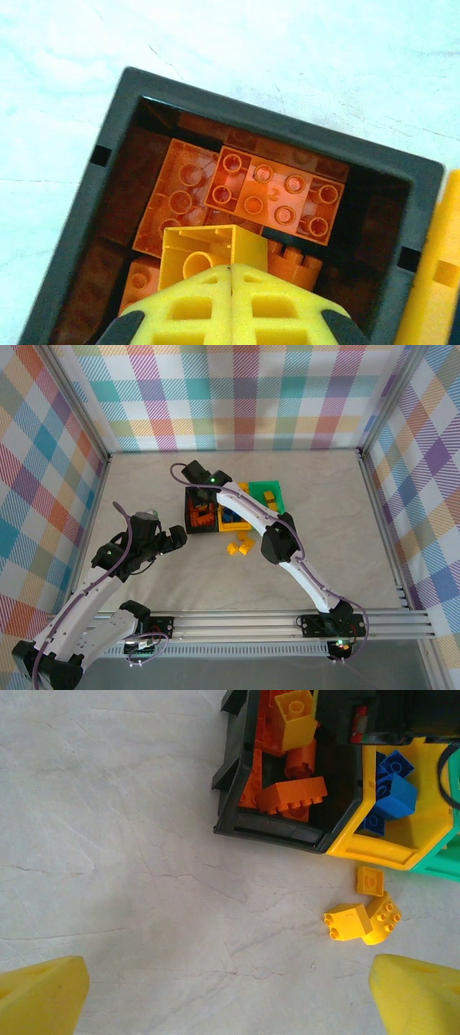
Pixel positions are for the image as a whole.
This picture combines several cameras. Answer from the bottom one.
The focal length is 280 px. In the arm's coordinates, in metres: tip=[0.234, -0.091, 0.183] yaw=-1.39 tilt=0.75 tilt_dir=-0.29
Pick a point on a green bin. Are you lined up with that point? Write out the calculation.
Green bin: pixel (442, 869)
Spot straight below the gripper: (151, 939)
Error right in the picture: about 0.338 m
Error up in the picture: about 0.073 m
Picture right, in the arm's axes = (cos(yaw), sin(yaw)) = (cos(-1.39), sin(-1.39)) = (0.180, -0.984)
Picture up, in the arm's axes = (-sin(yaw), cos(yaw)) = (0.984, 0.180)
Move = error right * picture right + error up * picture up = 0.338 * (0.180, -0.984) + 0.073 * (0.984, 0.180) = (0.133, -0.319) m
Target = tip + move = (0.234, -0.091) + (0.133, -0.319) = (0.367, -0.410) m
Distance to move = sqrt(0.133^2 + (-0.319)^2) = 0.346 m
Lined up (within 0.02 m)? 0.346 >= 0.02, so no
